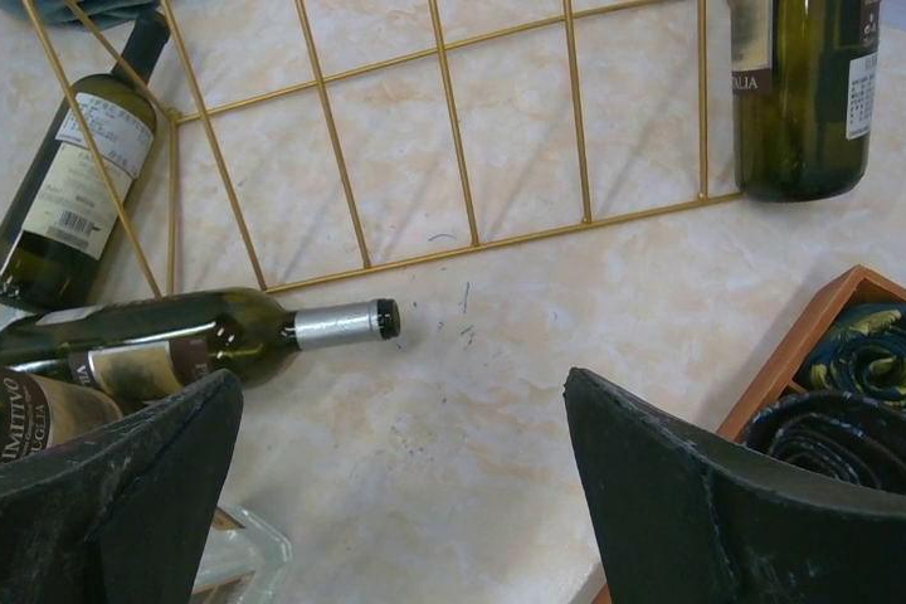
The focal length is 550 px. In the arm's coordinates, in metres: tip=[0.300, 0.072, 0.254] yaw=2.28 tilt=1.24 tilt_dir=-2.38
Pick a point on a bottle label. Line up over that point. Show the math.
Bottle label: pixel (73, 210)
Spot straight below the gripper: (459, 463)
Offset right in the picture ≈ -0.294 m
Offset up in the picture ≈ 0.188 m
Picture right, in the arm's axes = (cos(yaw), sin(yaw)) = (cos(2.28), sin(2.28)) = (-0.651, 0.759)
Picture up, in the arm's axes = (-sin(yaw), cos(yaw)) = (-0.759, -0.651)
Move = offset right * picture right + offset up * picture up = -0.294 * (-0.651, 0.759) + 0.188 * (-0.759, -0.651) = (0.049, -0.346) m
Target = tip + move = (0.300, 0.072) + (0.049, -0.346) = (0.349, -0.274) m
Length of the move = sqrt(0.049^2 + (-0.346)^2) = 0.349 m
Lined up before the move (within 0.02 m)? 0.349 >= 0.02, so no
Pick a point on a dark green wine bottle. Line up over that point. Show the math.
Dark green wine bottle: pixel (136, 349)
Spot straight below the gripper: (459, 463)
Offset right in the picture ≈ -0.209 m
Offset up in the picture ≈ 0.068 m
Picture right, in the arm's axes = (cos(yaw), sin(yaw)) = (cos(2.28), sin(2.28)) = (-0.651, 0.759)
Picture up, in the arm's axes = (-sin(yaw), cos(yaw)) = (-0.759, -0.651)
Move = offset right * picture right + offset up * picture up = -0.209 * (-0.651, 0.759) + 0.068 * (-0.759, -0.651) = (0.084, -0.203) m
Target = tip + move = (0.300, 0.072) + (0.084, -0.203) = (0.384, -0.131) m
Length of the move = sqrt(0.084^2 + (-0.203)^2) = 0.220 m
Lined up before the move (within 0.02 m)? 0.220 >= 0.02, so no
